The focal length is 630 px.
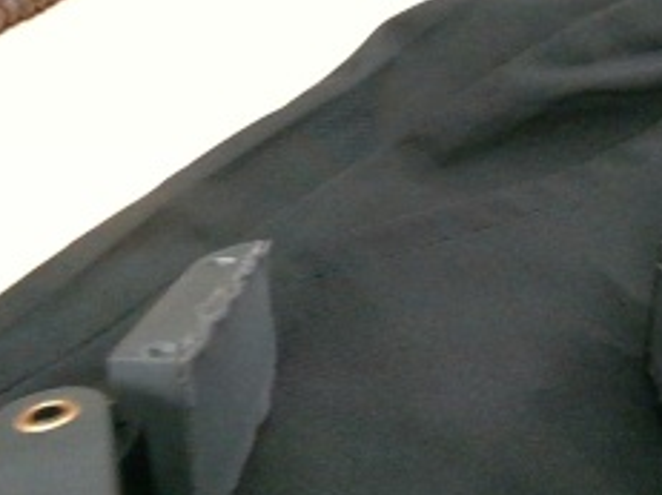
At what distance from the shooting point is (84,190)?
0.439ft

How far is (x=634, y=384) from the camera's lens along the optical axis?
0.307 ft

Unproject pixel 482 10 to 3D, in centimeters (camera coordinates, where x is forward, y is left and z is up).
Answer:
(14.2, -3.6, 5.6)

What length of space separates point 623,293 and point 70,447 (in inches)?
3.47

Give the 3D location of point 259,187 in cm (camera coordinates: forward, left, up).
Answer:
(12.0, 1.3, 1.1)

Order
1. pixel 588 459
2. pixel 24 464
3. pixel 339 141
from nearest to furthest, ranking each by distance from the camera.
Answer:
1. pixel 24 464
2. pixel 588 459
3. pixel 339 141

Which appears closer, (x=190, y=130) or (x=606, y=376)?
(x=606, y=376)

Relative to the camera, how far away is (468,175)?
0.407ft

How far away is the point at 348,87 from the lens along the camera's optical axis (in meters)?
0.131

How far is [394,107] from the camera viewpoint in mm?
131

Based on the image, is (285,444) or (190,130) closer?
(285,444)

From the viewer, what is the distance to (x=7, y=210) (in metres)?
0.134

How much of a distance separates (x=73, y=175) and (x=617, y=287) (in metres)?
0.110

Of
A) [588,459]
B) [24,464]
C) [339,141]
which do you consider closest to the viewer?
[24,464]

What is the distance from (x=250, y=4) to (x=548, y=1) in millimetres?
72

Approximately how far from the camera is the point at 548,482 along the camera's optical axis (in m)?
0.087

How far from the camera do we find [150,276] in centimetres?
10.7

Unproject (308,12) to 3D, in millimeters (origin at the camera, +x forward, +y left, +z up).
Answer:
(153, 5, 57)

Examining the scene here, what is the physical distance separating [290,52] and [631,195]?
83 mm

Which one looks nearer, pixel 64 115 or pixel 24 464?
pixel 24 464

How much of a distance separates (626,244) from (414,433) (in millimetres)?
55

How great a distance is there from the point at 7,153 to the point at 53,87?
0.019 metres

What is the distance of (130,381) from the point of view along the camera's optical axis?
68 mm
